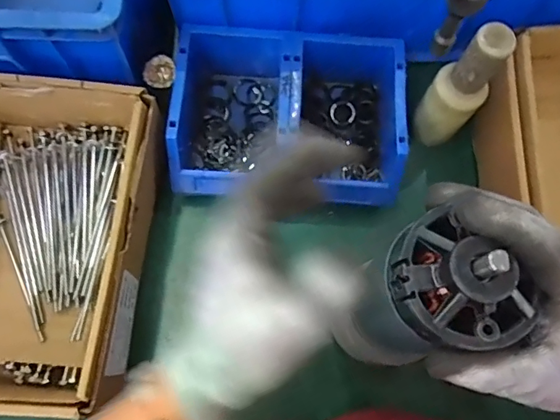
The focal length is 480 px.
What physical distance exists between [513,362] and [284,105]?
0.284 metres

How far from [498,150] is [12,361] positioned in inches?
17.87

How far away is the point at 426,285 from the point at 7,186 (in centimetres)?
38.7

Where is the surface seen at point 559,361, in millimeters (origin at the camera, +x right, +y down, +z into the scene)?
(142, 77, 245)

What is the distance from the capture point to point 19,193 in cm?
44.1

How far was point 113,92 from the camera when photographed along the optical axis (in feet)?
1.361

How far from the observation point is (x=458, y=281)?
0.226 meters

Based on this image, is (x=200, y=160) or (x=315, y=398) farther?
(x=200, y=160)

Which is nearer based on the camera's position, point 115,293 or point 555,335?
point 555,335

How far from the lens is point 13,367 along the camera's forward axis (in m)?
0.391

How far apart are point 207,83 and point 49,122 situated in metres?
0.162

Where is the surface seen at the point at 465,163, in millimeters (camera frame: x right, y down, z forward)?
(193, -48, 499)

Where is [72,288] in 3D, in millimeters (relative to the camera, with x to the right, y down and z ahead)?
(-176, 66, 407)

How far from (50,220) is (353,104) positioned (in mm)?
316

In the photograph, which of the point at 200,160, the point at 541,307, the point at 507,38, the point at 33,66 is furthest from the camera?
the point at 200,160

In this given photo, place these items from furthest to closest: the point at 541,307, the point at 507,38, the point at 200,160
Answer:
the point at 200,160 > the point at 507,38 > the point at 541,307

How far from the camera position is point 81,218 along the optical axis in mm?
432

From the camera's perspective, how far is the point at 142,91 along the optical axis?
0.415 m

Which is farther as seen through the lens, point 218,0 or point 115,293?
point 218,0

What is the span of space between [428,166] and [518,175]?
10.9 centimetres

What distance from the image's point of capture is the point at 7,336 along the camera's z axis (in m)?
0.392

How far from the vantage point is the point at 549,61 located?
0.471 m

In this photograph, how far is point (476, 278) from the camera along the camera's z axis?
0.748 feet
